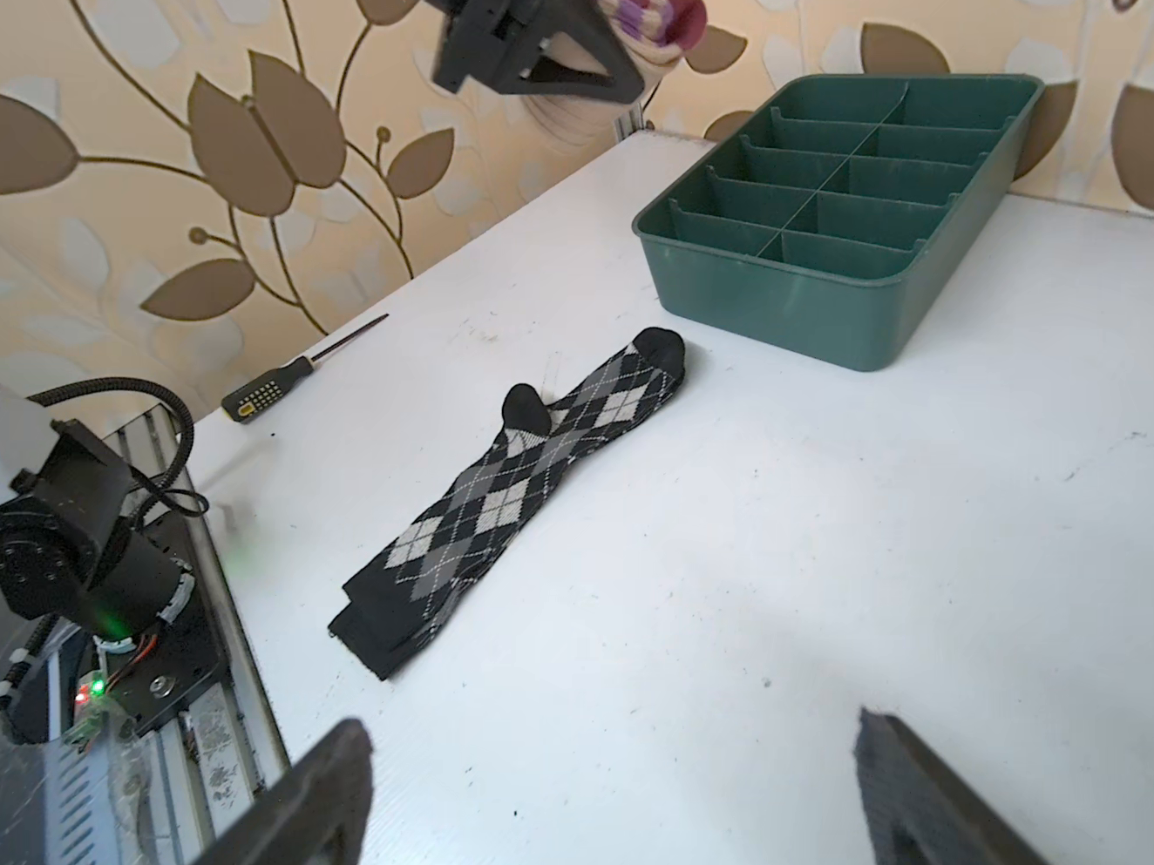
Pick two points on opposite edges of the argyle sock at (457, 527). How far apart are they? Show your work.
Actual size ≈ 30.9 cm
Edges: (345, 642), (655, 327)
Apparent size = √((655 - 345)² + (642 - 327)²) = 442 px
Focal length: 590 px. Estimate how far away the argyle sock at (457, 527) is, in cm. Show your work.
Depth = focal length · actual size / apparent size = 590 · 30.9 / 442 = 41.2 cm
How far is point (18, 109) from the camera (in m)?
0.515
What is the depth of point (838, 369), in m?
0.447
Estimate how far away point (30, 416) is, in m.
0.357
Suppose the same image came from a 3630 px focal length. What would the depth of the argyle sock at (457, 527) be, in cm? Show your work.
Depth = focal length · actual size / apparent size = 3630 · 30.9 / 442 = 253.8 cm
